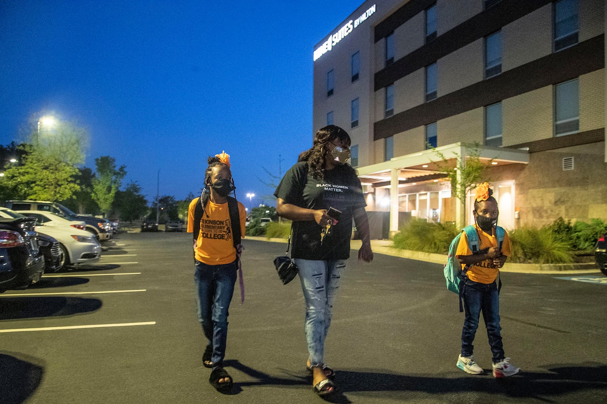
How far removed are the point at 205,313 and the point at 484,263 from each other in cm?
243

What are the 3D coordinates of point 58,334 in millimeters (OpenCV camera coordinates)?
(-2818, 1521, 5125)

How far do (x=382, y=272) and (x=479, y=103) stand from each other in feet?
46.3

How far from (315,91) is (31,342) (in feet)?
111

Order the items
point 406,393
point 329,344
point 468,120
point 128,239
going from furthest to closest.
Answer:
point 128,239 > point 468,120 > point 329,344 > point 406,393

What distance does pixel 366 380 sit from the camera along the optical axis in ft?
12.1

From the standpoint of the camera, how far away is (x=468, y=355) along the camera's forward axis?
390 cm

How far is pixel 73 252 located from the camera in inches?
405

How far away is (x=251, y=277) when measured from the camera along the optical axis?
396 inches

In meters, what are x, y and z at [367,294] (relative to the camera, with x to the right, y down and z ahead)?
(1.12, 1.61, 7.79)

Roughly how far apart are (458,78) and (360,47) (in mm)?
9961

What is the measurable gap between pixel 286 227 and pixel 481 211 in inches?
925

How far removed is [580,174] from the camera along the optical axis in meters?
16.7

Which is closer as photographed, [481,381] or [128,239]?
[481,381]

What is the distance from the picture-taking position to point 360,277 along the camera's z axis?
32.4 ft

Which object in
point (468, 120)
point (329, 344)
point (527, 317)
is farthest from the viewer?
point (468, 120)

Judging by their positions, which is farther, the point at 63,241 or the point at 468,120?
the point at 468,120

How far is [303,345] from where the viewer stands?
185 inches

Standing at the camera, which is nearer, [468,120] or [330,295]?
[330,295]

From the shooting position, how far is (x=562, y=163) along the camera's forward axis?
17.4 m

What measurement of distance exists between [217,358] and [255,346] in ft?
3.64

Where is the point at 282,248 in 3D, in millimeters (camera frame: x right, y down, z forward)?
(-886, 1988, 18984)

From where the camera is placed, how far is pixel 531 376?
3.80m
